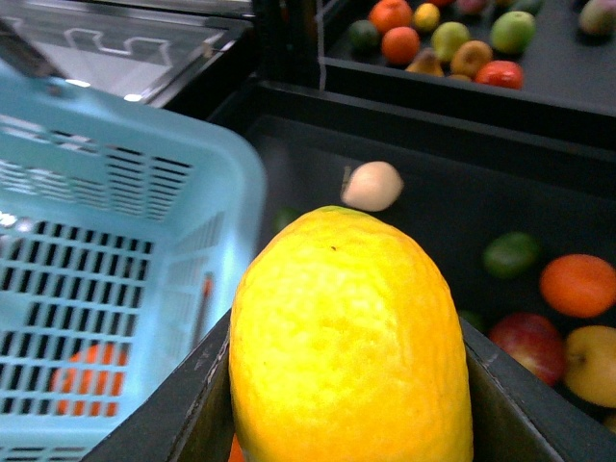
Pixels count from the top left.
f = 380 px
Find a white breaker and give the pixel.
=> No white breaker in view.
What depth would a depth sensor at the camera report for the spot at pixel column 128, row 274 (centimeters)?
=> 39.9
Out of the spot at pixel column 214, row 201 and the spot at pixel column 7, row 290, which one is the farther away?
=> spot at pixel column 7, row 290
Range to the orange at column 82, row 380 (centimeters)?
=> 36.6
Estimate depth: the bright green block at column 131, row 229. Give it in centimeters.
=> Bright green block not found.
